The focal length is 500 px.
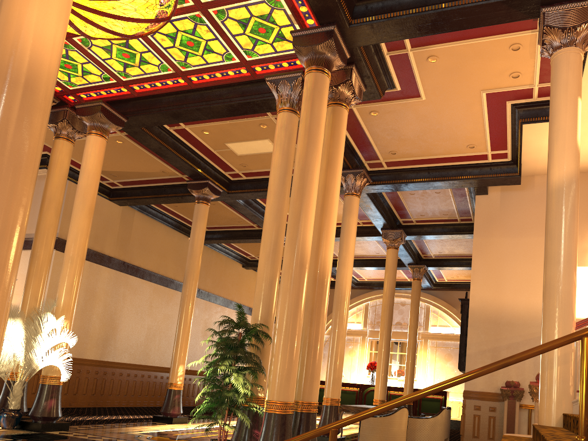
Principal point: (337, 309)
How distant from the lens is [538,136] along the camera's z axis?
978cm

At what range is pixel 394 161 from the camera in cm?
1111

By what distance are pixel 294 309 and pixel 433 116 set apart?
5.12 meters

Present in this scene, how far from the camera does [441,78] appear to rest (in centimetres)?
807

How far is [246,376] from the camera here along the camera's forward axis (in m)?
6.86

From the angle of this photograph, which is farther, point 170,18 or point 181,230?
point 181,230

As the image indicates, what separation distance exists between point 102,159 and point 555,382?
8.58 meters

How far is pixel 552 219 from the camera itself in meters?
5.73

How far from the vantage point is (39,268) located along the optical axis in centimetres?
911

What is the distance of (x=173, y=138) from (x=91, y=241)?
4861 mm

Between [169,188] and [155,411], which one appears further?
[155,411]

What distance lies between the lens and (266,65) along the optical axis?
8082 mm

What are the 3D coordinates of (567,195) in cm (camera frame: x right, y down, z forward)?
(264, -130, 569)

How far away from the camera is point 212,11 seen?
7.01 meters

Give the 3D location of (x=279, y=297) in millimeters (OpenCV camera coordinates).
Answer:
(-692, -157, 6383)

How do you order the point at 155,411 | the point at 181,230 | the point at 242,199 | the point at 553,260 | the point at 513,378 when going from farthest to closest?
the point at 181,230 → the point at 155,411 → the point at 242,199 → the point at 513,378 → the point at 553,260

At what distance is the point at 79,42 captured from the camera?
7941mm

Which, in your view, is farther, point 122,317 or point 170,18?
point 122,317

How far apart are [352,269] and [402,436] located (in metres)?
3.69

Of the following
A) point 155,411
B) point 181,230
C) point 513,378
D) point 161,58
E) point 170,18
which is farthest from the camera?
point 181,230

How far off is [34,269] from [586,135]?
10.6m

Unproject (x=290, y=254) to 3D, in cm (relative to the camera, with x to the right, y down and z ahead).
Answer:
(-56, -71, 639)

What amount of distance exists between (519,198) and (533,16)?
18.5 feet
